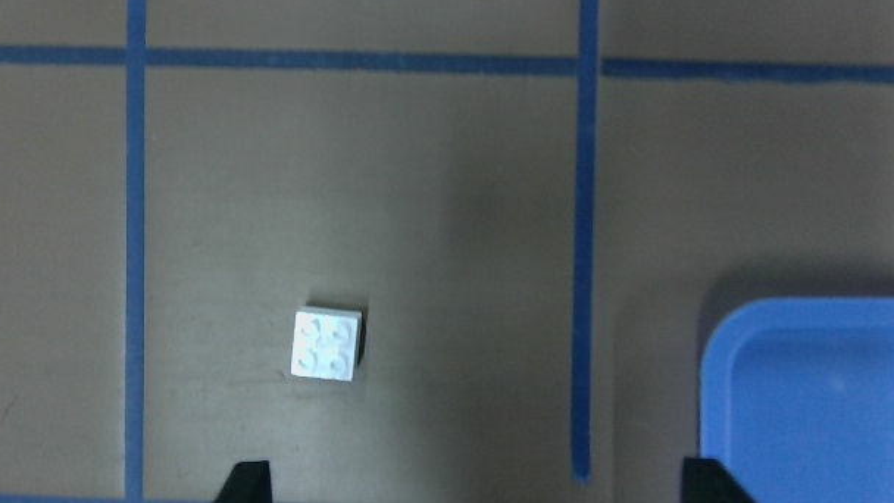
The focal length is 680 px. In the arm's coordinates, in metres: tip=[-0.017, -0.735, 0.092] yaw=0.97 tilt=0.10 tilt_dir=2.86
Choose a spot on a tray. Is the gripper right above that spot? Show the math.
Tray: pixel (799, 316)
Going straight down, the gripper lands at: (466, 324)
Error right in the image ~ 0.159 m
Error up in the image ~ 0.005 m
Image right, in the arm's axes = (cos(yaw), sin(yaw)) = (cos(0.97), sin(0.97)) = (0.565, 0.825)
Image up, in the arm's axes = (-sin(yaw), cos(yaw)) = (-0.825, 0.565)
Move = error right * image right + error up * image up = 0.159 * (0.565, 0.825) + 0.005 * (-0.825, 0.565) = (0.086, 0.134) m
Goal = tip + move = (-0.017, -0.735) + (0.086, 0.134) = (0.069, -0.601) m
Length of the move = sqrt(0.086**2 + 0.134**2) = 0.159 m
Lined up (within 0.02 m)? 0.159 >= 0.02, so no
